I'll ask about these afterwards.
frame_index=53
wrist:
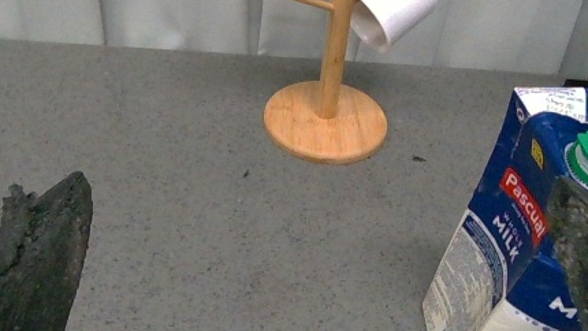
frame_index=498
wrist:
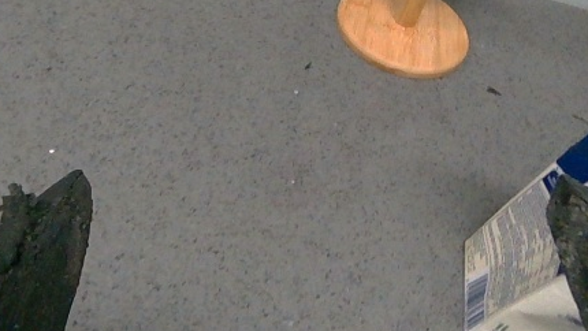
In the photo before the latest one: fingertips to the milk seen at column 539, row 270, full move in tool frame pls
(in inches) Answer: 4.9 inches right, 5.5 inches down, 4.2 inches forward
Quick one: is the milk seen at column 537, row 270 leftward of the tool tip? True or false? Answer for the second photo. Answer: false
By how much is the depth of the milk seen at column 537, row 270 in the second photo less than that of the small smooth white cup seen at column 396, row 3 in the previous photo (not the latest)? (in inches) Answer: 8.0 inches
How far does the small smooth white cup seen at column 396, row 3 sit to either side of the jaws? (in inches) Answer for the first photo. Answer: 4.3 inches right
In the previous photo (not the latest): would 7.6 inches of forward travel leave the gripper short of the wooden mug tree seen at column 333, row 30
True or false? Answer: true
